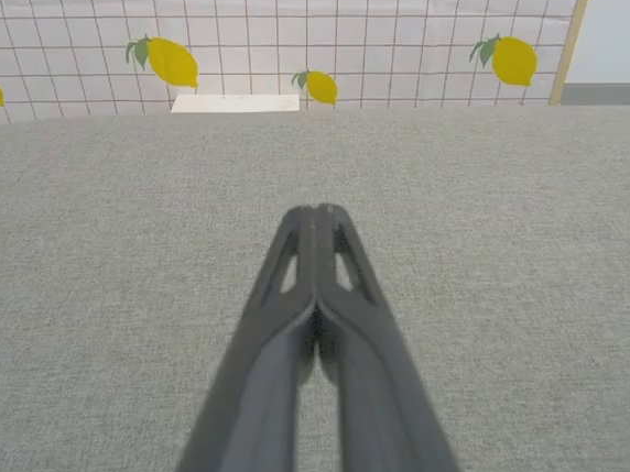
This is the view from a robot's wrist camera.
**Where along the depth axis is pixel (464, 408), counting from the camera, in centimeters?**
21.9

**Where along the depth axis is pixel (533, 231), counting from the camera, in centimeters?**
29.5

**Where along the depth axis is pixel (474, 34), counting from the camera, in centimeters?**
82.2

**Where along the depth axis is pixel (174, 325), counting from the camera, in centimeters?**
24.9

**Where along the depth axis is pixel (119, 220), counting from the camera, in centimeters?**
30.5

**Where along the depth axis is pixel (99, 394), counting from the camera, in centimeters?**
22.3

